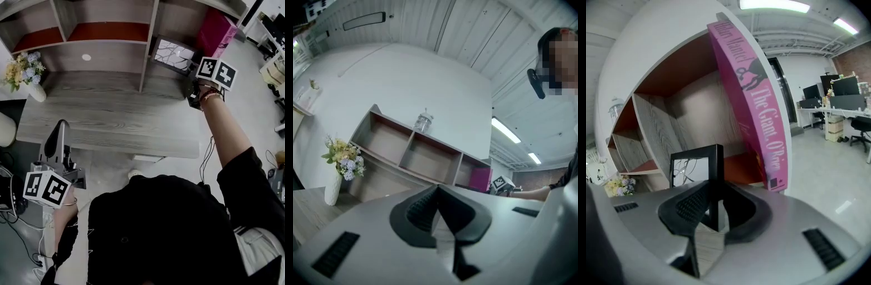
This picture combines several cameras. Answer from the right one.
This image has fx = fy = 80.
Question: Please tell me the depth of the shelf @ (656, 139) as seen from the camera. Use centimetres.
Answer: The shelf @ (656, 139) sits about 16.7 cm away.

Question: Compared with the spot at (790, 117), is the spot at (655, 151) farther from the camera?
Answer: no

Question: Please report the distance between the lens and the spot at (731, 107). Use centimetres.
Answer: That's 23.2 cm.

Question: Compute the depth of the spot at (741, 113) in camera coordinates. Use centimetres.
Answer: I'd say 12.9 cm.

